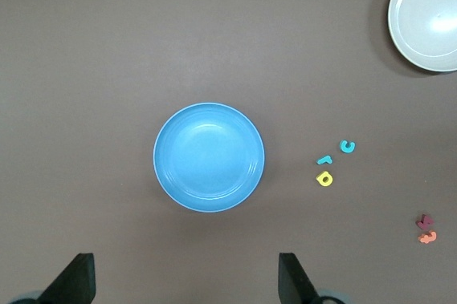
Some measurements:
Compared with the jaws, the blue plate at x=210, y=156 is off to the right.
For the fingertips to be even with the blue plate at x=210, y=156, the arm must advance 41 centimetres.
